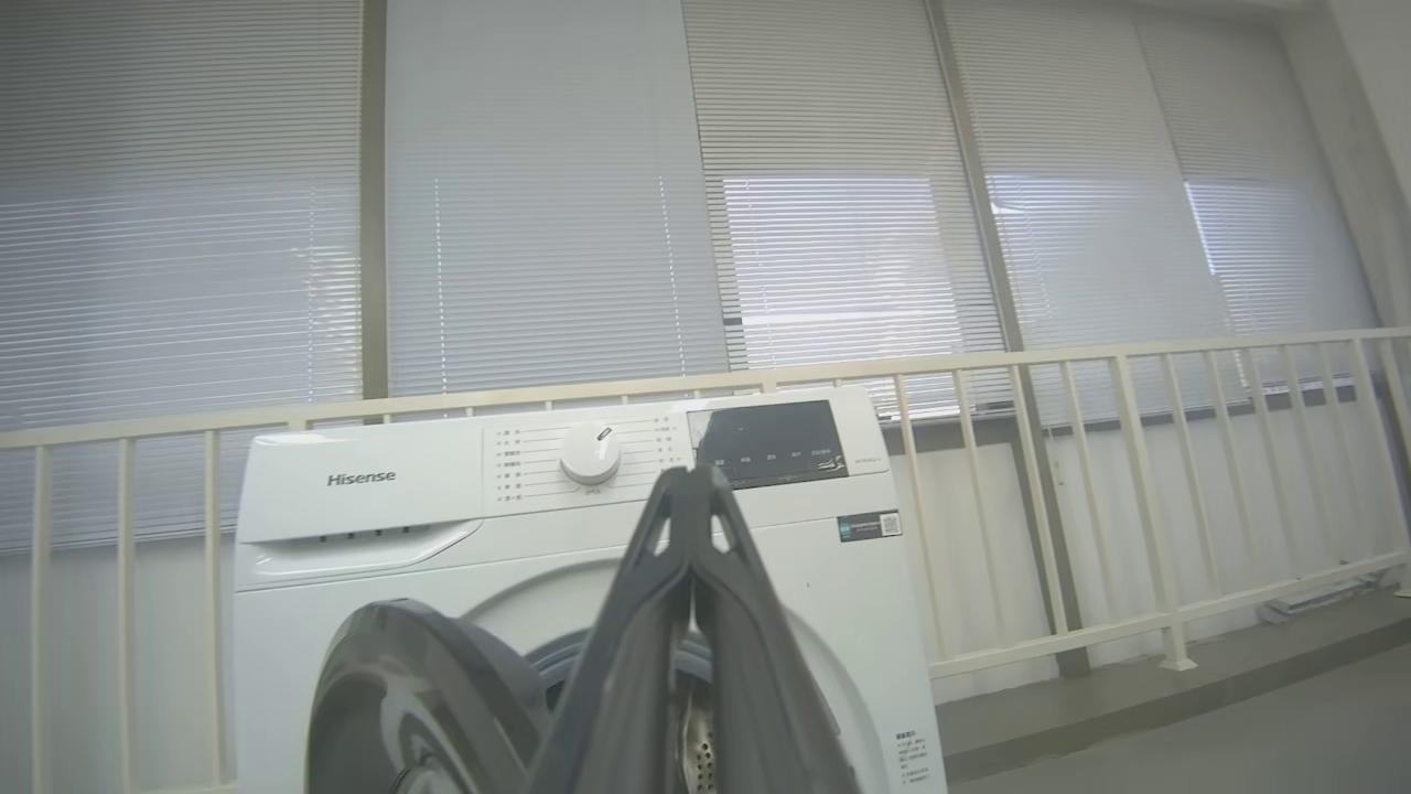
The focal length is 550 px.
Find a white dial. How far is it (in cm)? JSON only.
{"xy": [590, 455], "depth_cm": 47.6}
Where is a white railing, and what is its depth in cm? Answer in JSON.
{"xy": [1275, 564], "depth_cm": 141.9}
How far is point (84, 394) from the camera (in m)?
1.06
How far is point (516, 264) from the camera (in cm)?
127.1
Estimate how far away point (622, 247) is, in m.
1.33
